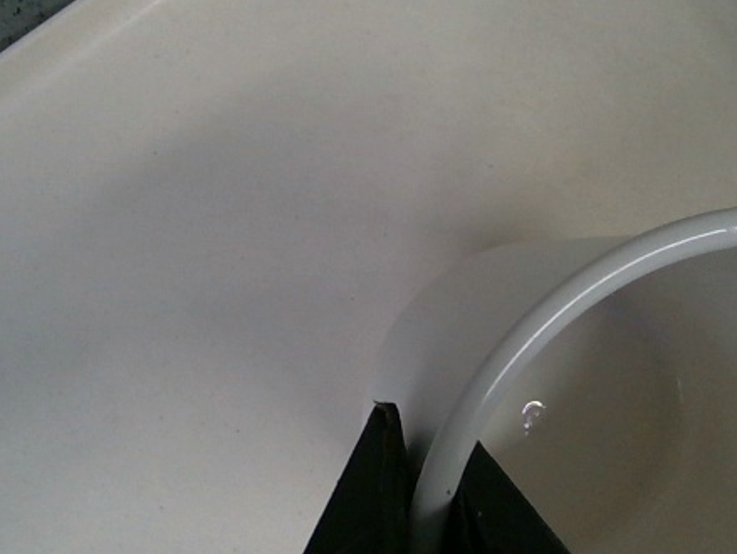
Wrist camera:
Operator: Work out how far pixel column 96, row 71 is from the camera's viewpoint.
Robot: 0.193 metres.
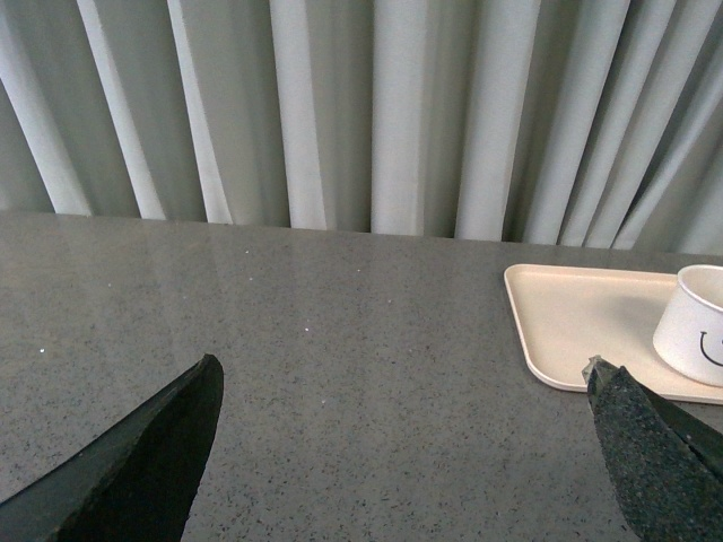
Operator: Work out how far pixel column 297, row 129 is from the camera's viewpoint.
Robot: 0.621 metres.
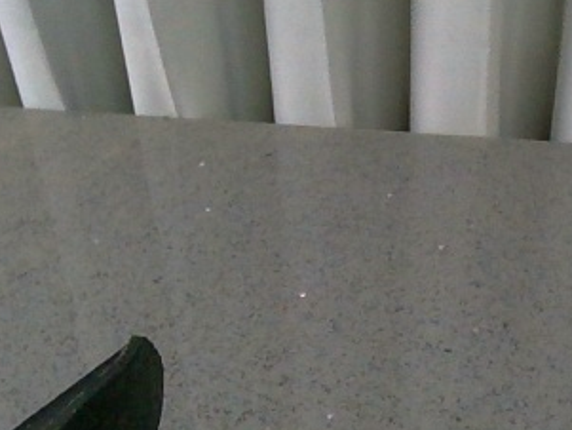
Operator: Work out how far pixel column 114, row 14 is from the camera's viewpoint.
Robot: 0.729 metres.
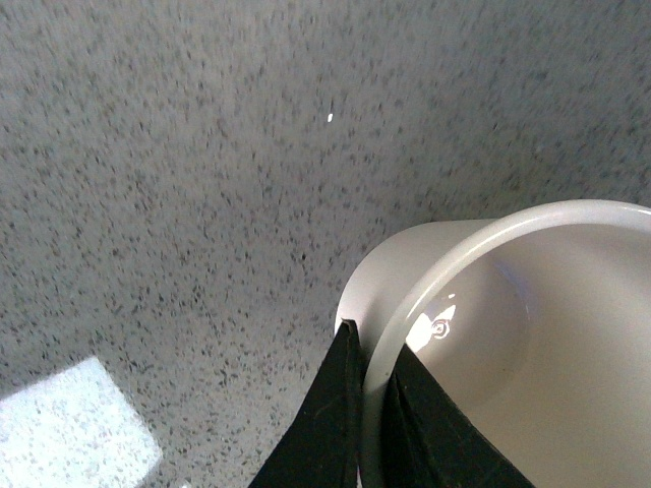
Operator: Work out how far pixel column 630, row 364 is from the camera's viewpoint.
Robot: 0.119 metres.
